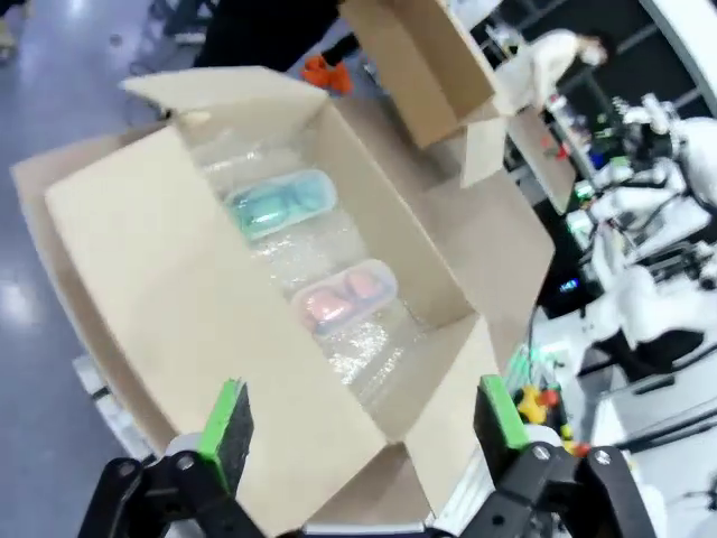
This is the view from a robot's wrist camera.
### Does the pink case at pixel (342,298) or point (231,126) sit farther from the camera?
The pink case at pixel (342,298).

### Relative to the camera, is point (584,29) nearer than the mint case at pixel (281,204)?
No.

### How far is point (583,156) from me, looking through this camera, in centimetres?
359.5 cm.

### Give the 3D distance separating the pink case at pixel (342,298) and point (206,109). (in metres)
0.269 m.

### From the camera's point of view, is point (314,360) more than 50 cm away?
No.

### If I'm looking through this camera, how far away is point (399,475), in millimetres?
432 mm.

